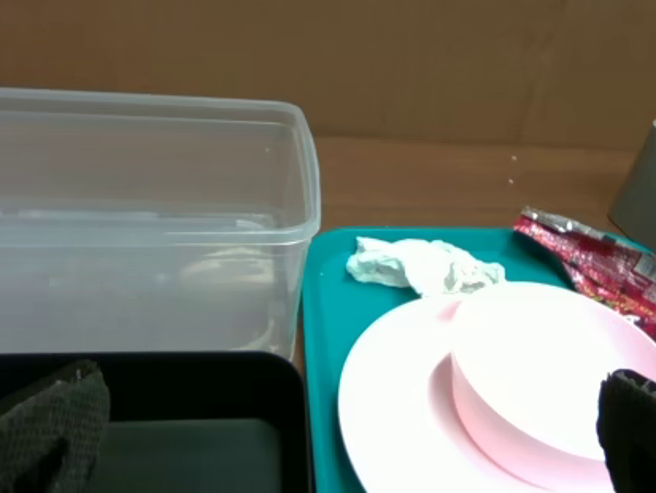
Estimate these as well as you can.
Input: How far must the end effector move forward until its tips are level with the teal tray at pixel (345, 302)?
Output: 0.228 m
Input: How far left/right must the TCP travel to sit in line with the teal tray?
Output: Left by 0.007 m
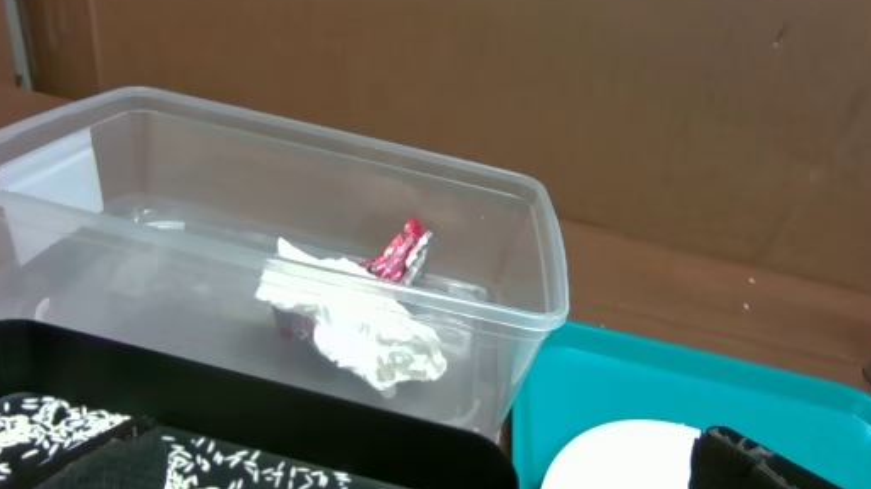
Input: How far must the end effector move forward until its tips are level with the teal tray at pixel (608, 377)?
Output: 0.243 m
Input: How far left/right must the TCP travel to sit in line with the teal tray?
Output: Right by 0.126 m
